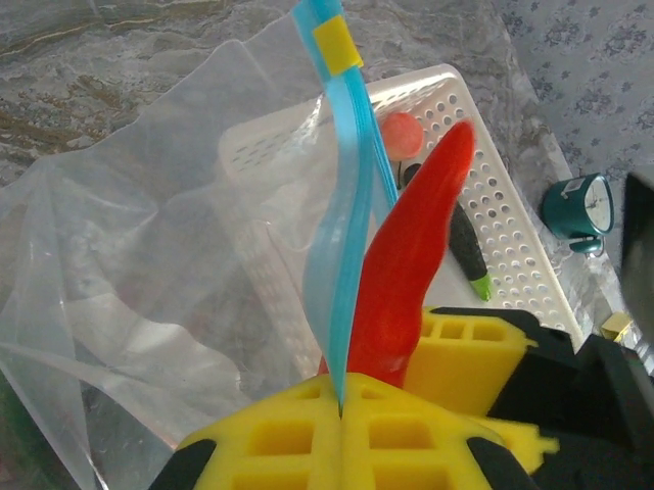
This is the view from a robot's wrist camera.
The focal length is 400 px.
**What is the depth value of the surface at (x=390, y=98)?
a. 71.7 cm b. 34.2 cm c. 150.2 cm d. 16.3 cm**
b.

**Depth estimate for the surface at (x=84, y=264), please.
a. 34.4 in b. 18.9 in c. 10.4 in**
c.

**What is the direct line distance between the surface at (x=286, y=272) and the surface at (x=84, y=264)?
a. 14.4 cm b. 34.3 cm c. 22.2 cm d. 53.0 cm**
a.

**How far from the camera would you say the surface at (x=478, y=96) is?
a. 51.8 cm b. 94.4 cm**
a.

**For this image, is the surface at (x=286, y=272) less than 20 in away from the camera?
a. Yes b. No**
a.

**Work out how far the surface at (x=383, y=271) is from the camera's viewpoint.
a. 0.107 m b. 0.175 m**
a.

